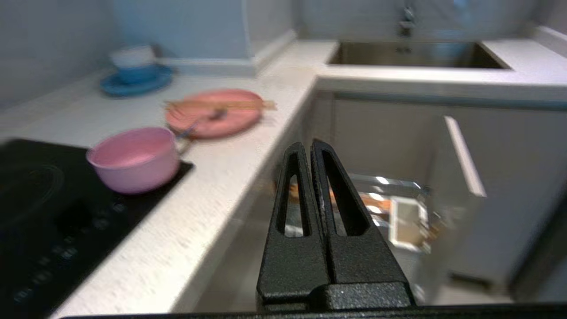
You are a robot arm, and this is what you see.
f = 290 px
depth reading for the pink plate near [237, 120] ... 0.586 m
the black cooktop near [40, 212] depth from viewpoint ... 0.391 m
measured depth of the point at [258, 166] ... 0.461 m
